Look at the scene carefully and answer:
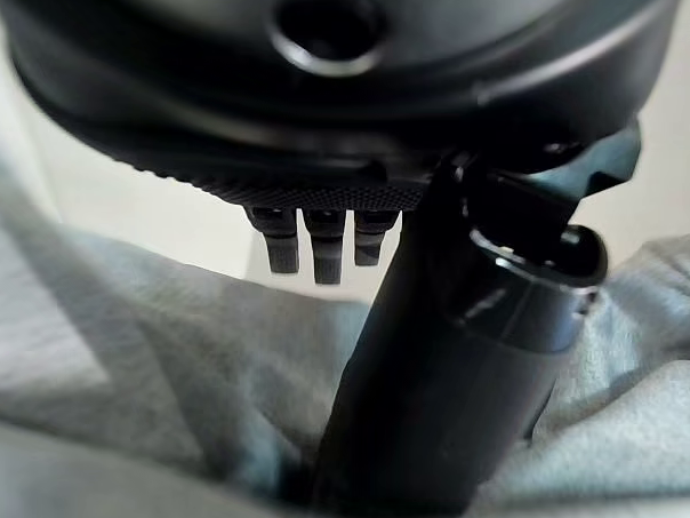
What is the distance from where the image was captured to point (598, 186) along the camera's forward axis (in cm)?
6.4

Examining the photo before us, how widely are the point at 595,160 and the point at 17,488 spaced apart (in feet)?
0.579

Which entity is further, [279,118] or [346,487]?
[346,487]

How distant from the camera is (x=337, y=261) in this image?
12.9cm

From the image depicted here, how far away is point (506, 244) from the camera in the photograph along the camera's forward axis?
0.061 m

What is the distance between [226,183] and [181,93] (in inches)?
0.88

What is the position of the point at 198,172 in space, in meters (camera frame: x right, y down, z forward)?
(-0.029, -0.017, 0.072)

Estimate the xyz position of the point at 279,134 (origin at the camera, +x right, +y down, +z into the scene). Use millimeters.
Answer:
(-11, -22, 62)

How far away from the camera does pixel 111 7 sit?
0.160ft

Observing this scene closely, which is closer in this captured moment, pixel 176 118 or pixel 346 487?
pixel 176 118

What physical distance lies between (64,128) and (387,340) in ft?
0.230

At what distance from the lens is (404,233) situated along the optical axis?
71mm

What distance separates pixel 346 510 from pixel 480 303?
0.218ft

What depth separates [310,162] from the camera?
2.65 inches

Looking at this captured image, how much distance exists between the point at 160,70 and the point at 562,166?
0.218 feet

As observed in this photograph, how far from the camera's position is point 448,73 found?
50 millimetres

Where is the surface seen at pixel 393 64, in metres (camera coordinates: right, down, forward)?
(0.007, -0.028, 0.051)

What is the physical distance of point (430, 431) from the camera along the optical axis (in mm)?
67

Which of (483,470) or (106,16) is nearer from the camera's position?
(106,16)

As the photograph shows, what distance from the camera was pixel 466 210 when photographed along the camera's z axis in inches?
2.32
